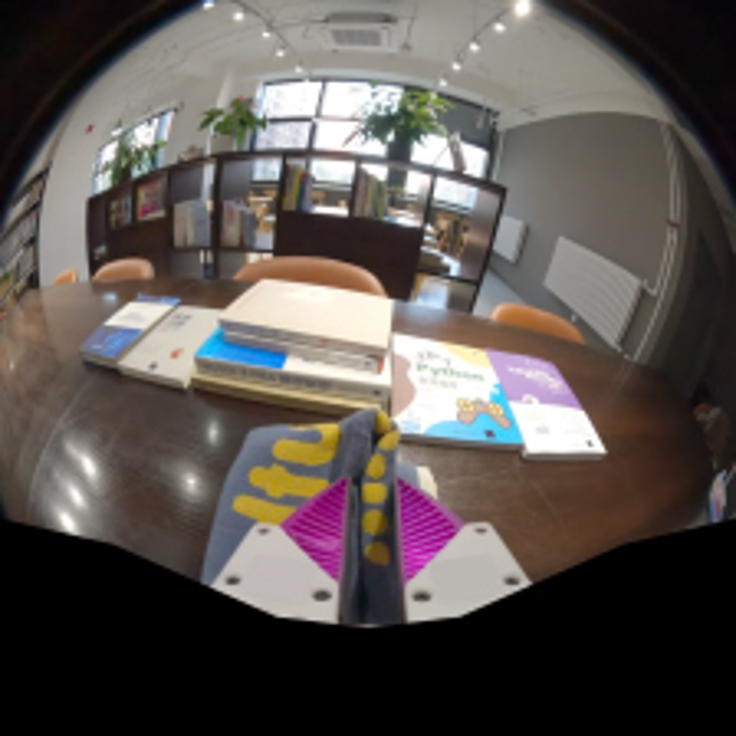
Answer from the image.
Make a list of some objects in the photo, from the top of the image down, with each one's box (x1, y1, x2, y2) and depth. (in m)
- dark wooden bookshelf: [85, 151, 506, 309]; 1.388 m
- white radiator: [493, 217, 526, 263]; 3.904 m
- white radiator: [545, 237, 641, 348]; 1.921 m
- orange chair: [233, 256, 388, 296]; 0.723 m
- thick white book: [220, 279, 394, 358]; 0.374 m
- orange chair: [490, 302, 585, 345]; 0.749 m
- thick white book: [118, 306, 220, 388]; 0.363 m
- white and blue book: [194, 329, 391, 407]; 0.329 m
- thick white book: [223, 332, 384, 375]; 0.351 m
- white and blue book: [391, 335, 522, 450]; 0.405 m
- purple and white book: [486, 352, 608, 460]; 0.380 m

